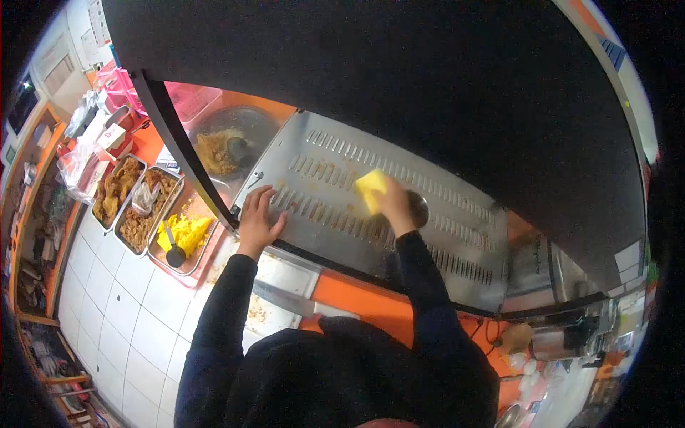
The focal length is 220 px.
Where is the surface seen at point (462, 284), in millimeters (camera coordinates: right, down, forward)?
(383, 203, 517)

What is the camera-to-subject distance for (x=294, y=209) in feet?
1.736

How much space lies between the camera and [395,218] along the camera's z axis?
1.627ft

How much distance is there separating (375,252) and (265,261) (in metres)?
0.297

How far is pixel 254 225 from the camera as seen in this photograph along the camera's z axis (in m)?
0.429

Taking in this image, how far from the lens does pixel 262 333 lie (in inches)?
19.63

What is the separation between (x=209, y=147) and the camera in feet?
2.119

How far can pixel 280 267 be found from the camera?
0.584 meters

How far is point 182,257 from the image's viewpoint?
51.1 cm

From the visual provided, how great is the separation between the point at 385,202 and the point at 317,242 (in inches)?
7.35

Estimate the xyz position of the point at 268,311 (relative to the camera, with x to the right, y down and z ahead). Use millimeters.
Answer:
(-158, 260, 524)

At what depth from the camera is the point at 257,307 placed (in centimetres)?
52.3

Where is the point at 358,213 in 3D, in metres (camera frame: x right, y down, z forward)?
(0.076, 0.001, 0.553)

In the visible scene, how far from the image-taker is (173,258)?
49.4 cm
